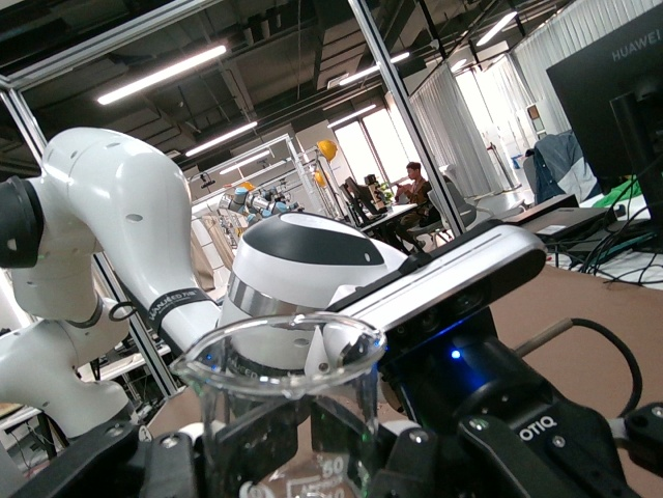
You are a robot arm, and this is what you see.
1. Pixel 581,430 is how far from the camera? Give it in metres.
0.180 metres.
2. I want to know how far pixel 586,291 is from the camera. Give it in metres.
0.795 metres.
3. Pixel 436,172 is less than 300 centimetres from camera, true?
Yep.
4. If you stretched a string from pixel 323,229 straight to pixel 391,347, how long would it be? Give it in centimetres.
11.5 centimetres.
